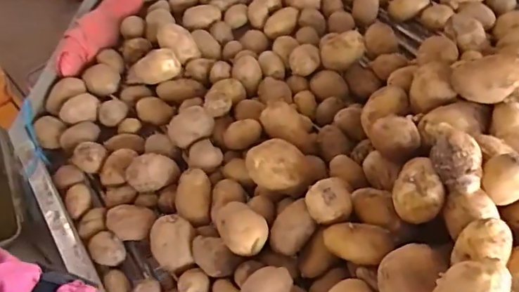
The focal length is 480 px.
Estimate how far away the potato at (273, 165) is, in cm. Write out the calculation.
Opposite edges: (245, 165), (307, 165)
Actual span ~ 9.0 cm
Span in pixels = 307 - 245 = 62 px
Distance = focal length * actual span / span in pixels = 480 * 9.0 / 62 = 69.7 cm
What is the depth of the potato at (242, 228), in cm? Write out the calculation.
Opposite edges: (242, 202), (242, 256)
Actual span ~ 7.2 cm
Span in pixels = 256 - 202 = 54 px
Distance = focal length * actual span / span in pixels = 480 * 7.2 / 54 = 64.0 cm
